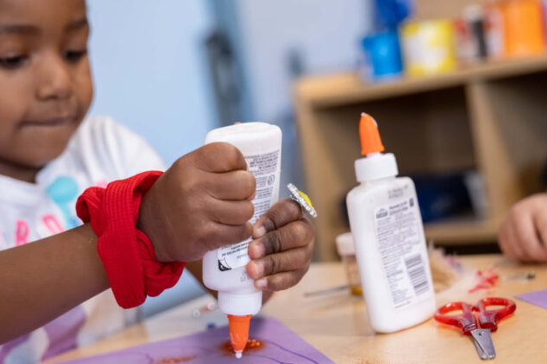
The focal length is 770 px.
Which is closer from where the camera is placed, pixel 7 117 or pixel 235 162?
pixel 235 162

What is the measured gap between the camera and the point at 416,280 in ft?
2.17

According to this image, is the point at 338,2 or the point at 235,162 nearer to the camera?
the point at 235,162

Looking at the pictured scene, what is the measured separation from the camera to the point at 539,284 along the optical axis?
29.5 inches

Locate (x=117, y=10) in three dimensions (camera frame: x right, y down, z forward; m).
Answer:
(-0.59, -0.65, 2.90)

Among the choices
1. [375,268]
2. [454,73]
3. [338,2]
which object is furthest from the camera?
[338,2]

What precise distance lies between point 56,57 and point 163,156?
2080 mm

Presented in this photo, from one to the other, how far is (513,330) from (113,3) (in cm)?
254

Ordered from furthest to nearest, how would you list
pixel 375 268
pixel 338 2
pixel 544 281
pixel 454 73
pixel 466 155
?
pixel 338 2
pixel 466 155
pixel 454 73
pixel 544 281
pixel 375 268

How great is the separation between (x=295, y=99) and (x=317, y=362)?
1355mm

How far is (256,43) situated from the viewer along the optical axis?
3077mm

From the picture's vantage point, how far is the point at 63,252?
59cm

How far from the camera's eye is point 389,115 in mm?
1948

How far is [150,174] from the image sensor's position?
22.3 inches

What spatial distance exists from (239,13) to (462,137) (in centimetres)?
136

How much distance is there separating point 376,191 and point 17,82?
1.45 ft

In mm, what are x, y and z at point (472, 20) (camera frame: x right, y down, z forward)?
(430, -351, 1730)

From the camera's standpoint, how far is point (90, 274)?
1.93 feet

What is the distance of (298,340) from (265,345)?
0.03 metres

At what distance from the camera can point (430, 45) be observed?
1771 mm

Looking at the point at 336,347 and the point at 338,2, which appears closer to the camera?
the point at 336,347

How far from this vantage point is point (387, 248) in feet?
2.08

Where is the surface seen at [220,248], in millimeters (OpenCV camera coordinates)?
(-38, 48, 556)
